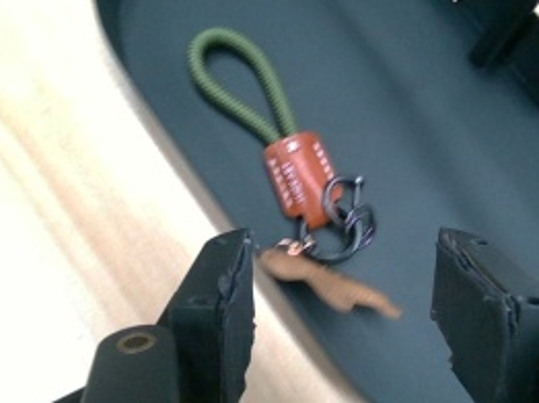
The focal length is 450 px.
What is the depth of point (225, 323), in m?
0.072
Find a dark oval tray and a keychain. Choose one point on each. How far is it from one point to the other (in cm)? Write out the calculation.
Dark oval tray: pixel (496, 151), depth: about 20.6 cm
Keychain: pixel (311, 188), depth: about 19.6 cm
Gap in the image plane: about 8.7 cm
Depth gap = 20.6 - 19.6 = 1.0 cm
Straight-line distance = sqrt(gap in the image plane^2 + depth gap^2) = sqrt(8.7^2 + 1.0^2) = 8.8 cm
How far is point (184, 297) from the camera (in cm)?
7.4
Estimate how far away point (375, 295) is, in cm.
18.8
